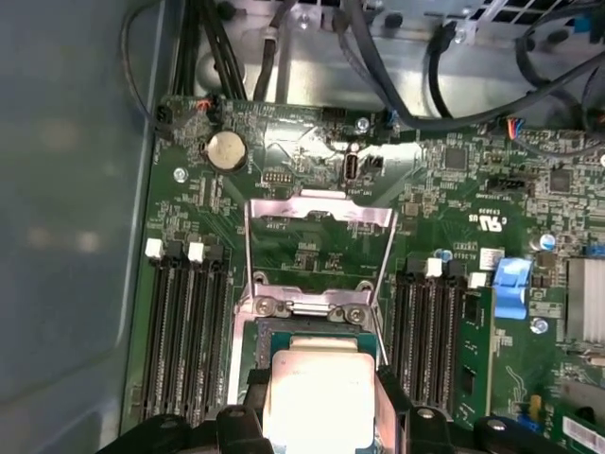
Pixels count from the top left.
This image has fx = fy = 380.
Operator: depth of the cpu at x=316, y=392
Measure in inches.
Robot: 5.9
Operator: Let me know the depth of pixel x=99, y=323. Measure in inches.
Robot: 6.5
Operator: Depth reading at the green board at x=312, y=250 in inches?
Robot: 7.7
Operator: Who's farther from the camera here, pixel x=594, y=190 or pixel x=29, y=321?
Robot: pixel x=594, y=190
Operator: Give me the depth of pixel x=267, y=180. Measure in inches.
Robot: 7.9
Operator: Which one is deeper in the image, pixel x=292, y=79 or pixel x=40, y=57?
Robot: pixel x=292, y=79
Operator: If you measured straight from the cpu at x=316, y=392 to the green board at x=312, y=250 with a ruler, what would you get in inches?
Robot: 2.8
